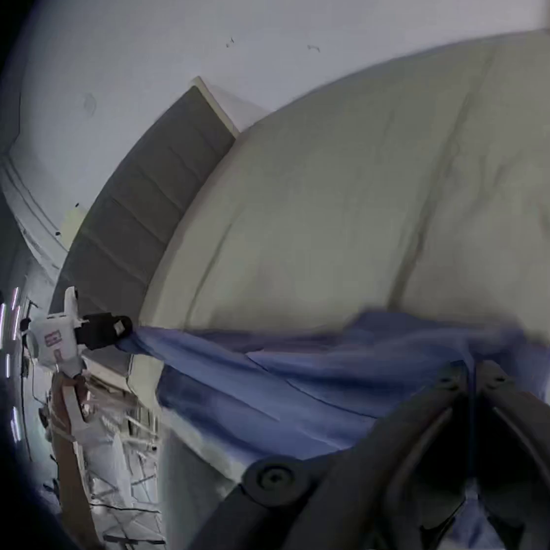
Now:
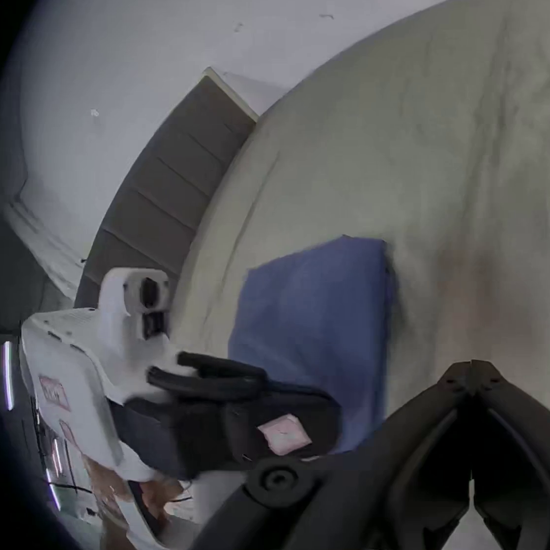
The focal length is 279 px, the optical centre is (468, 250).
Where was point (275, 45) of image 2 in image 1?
[263, 66]
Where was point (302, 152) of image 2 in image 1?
[266, 207]
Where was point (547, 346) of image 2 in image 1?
hidden
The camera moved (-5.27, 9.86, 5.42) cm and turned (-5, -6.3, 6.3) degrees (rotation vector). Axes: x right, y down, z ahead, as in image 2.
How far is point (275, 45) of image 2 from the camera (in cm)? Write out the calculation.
Same point in image 1: (263, 66)
Lens distortion: too large to triangulate
Depth ≈ 73.1 cm
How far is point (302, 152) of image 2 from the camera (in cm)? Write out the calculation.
Same point in image 1: (266, 207)
Lens distortion: too large to triangulate
Depth ≈ 45.2 cm
